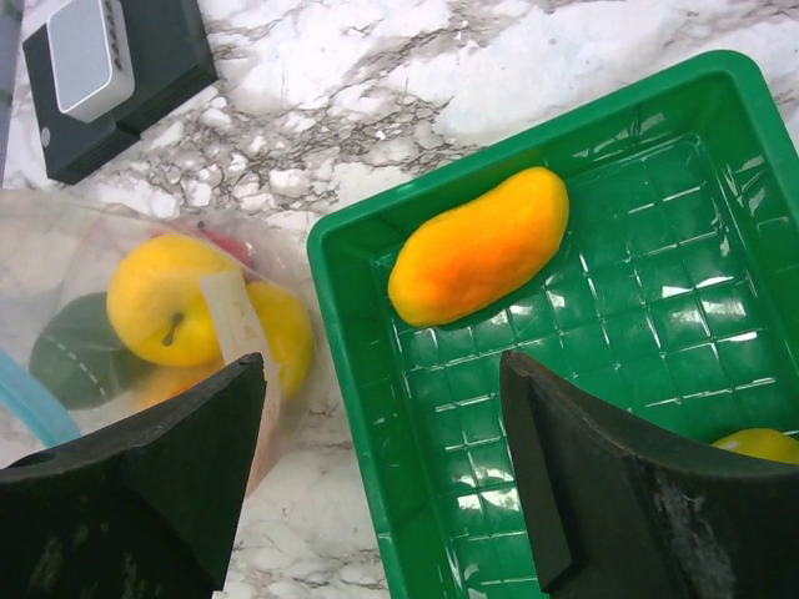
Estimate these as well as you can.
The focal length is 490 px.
The gap between the jaw tips and the yellow-orange fruit near <476, 252> is about 133 mm.
Measured at the fingertips, my distance to the round toy fruit near <159, 312> is 171 mm.
